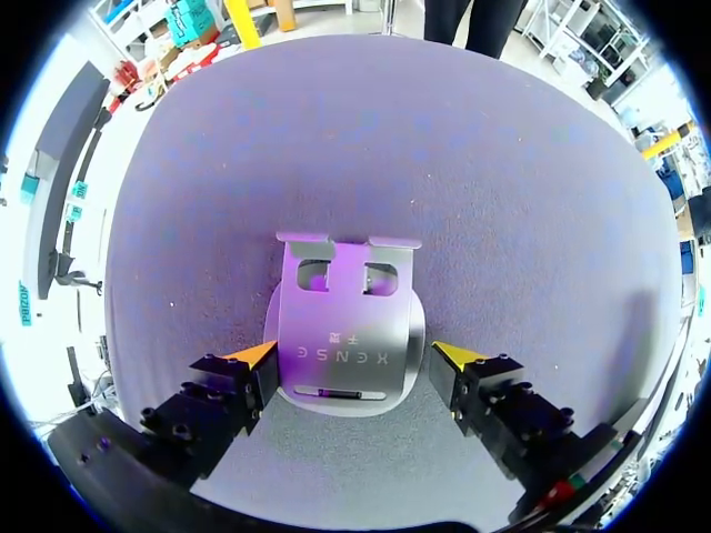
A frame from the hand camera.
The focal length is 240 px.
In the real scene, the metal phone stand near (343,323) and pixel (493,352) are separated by 91 millimeters, point to point.
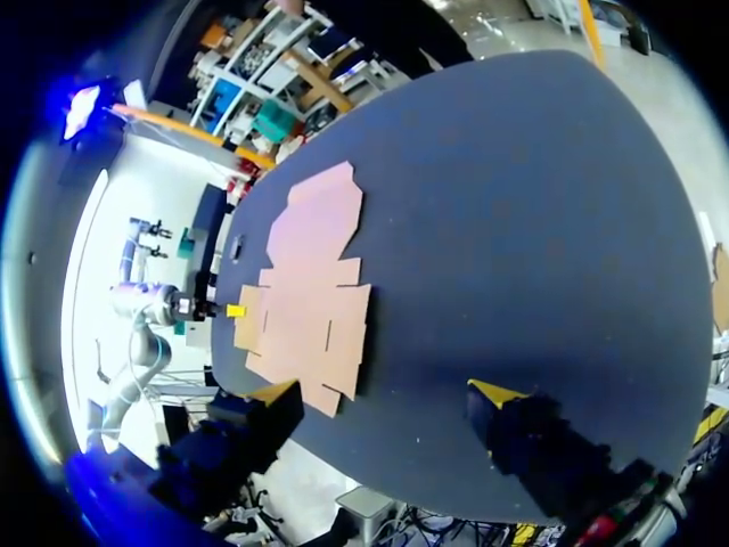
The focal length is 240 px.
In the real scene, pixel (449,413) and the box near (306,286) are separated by 282 millimeters, point to point.
